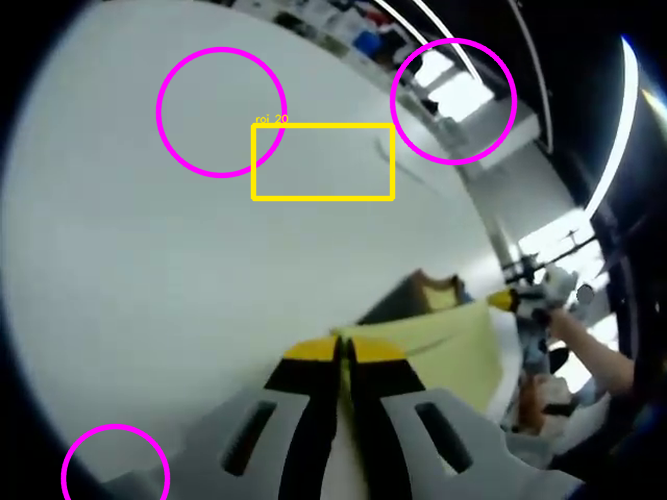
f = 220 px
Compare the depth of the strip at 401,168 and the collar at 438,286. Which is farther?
strip
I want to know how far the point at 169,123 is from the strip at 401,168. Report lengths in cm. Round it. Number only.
37
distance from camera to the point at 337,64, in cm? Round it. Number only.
54
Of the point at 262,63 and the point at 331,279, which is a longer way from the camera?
point at 262,63
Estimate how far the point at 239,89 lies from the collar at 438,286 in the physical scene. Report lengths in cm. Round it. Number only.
35
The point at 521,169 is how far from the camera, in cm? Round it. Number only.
361
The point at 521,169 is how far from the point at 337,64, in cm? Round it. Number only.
525
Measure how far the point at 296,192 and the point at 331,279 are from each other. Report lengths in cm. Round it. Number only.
8
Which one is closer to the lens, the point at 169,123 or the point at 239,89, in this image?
point at 169,123
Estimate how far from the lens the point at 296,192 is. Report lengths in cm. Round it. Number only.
18
